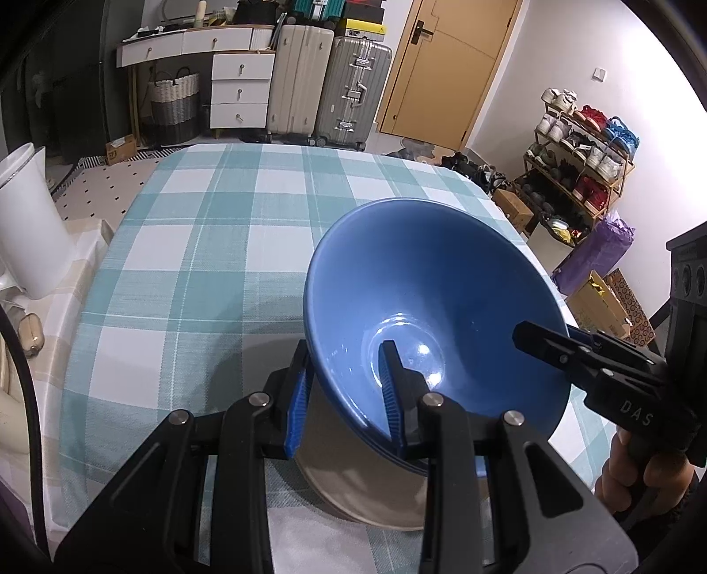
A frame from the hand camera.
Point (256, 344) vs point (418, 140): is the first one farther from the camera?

no

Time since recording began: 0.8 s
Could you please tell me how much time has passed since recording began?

It has been 0.8 seconds since recording began.

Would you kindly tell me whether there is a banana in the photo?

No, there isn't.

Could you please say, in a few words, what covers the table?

A checked tablecloth.

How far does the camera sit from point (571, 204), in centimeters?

roughly 141.7 centimeters

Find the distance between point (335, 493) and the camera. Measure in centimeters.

roughly 17.6 centimeters

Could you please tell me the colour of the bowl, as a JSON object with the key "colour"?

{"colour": "blue"}

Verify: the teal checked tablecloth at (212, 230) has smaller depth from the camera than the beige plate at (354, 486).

no

